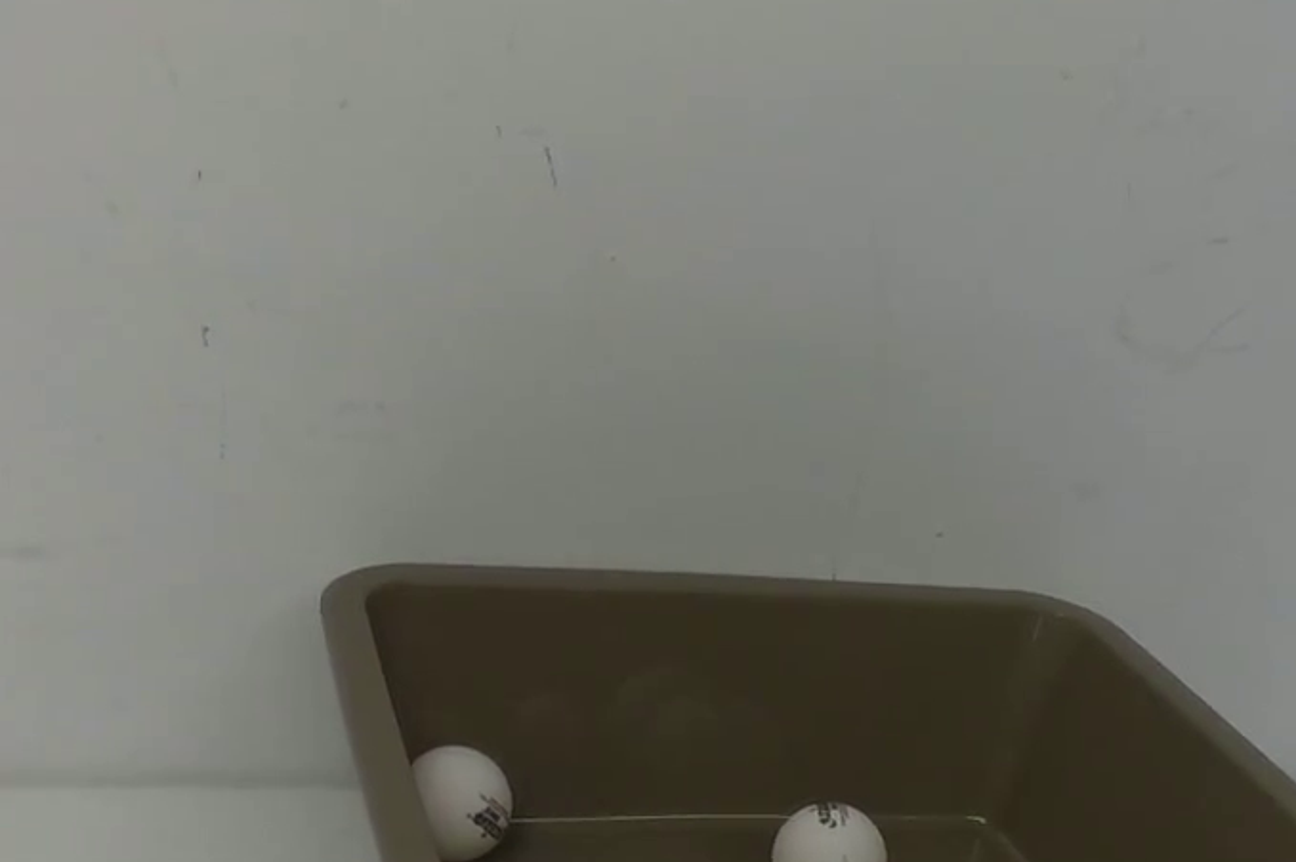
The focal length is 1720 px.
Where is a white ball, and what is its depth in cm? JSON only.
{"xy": [827, 847], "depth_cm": 57.4}
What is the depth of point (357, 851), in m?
0.60
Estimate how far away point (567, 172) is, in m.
0.53
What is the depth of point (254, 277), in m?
0.52
